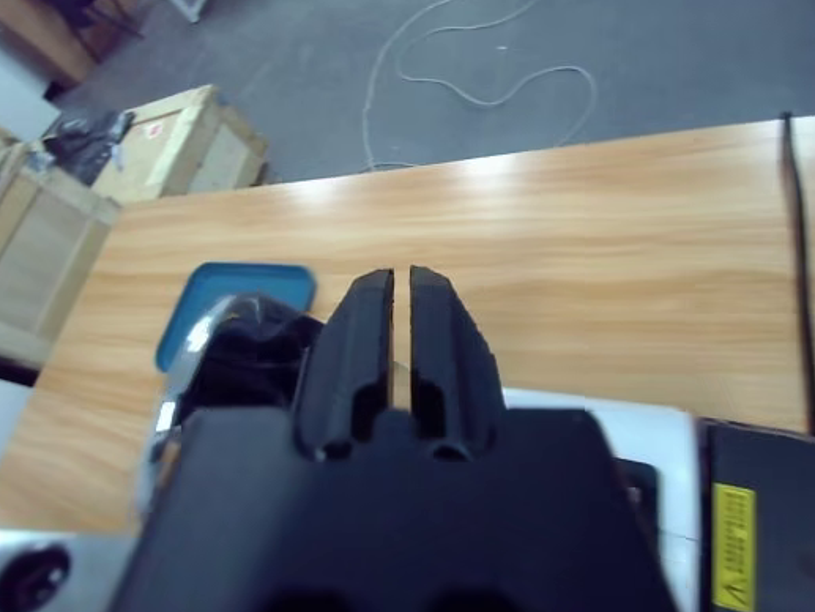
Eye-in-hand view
How long is the yellow warning sticker seen at x=732, y=502 physically (cm)? Number only. -> 4.5
